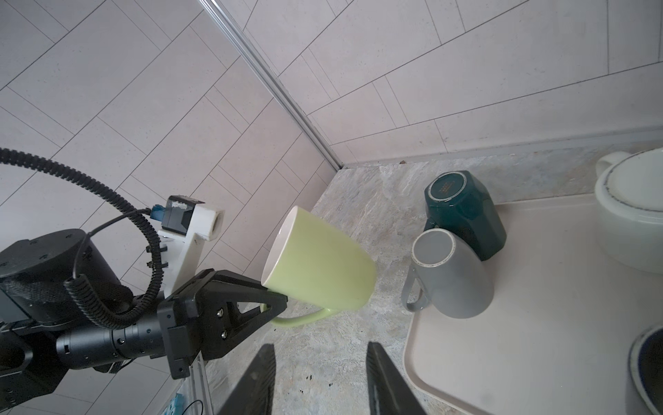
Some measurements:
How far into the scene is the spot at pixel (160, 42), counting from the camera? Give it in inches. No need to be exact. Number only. 24
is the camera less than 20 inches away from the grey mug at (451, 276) yes
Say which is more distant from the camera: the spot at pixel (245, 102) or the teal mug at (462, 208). spot at pixel (245, 102)
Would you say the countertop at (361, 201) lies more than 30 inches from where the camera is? no
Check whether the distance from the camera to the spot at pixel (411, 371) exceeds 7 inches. yes
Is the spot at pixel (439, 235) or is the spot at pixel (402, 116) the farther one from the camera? spot at pixel (402, 116)
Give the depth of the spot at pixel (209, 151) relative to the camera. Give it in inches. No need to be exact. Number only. 27
